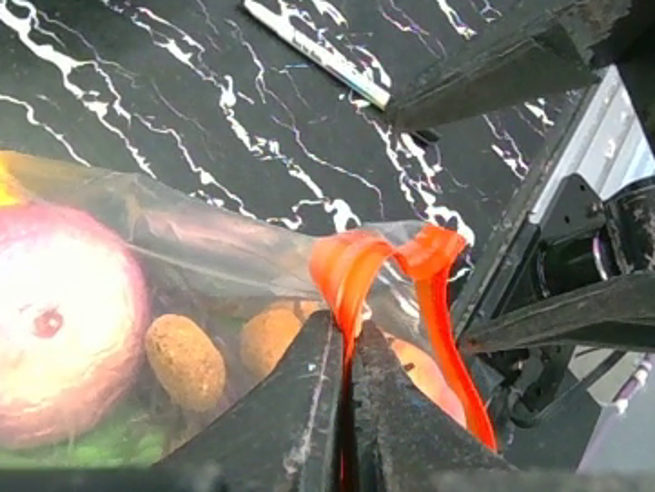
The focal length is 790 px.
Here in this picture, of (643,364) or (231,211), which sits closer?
(231,211)

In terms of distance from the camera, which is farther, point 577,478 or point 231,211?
point 231,211

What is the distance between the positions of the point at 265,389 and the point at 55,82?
35.5cm

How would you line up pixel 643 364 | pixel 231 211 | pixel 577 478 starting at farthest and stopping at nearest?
pixel 643 364 > pixel 231 211 > pixel 577 478

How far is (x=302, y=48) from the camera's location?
512 millimetres

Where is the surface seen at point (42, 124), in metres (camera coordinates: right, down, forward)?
(-0.146, -0.062, 0.406)

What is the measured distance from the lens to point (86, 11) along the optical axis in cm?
43.9

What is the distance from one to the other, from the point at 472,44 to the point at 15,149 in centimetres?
27.1

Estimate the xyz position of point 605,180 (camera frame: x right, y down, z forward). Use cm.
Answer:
(23.8, -5.6, 66.1)

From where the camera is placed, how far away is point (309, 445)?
0.281 feet

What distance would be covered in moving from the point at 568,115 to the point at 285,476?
0.64 m

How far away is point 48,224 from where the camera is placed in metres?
0.25

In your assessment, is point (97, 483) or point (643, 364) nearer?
point (97, 483)

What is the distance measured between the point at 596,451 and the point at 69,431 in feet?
1.41

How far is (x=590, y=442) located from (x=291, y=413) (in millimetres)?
516

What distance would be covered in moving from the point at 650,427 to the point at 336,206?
12.34 inches

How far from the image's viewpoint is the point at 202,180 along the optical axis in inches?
17.66

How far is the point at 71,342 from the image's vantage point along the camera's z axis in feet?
0.77

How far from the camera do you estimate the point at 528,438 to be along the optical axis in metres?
0.52

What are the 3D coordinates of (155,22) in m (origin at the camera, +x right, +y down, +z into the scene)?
(-0.101, -0.131, 0.461)

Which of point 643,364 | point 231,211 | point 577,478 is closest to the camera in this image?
point 577,478

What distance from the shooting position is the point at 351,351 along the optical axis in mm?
124

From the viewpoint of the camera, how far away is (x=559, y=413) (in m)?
0.55
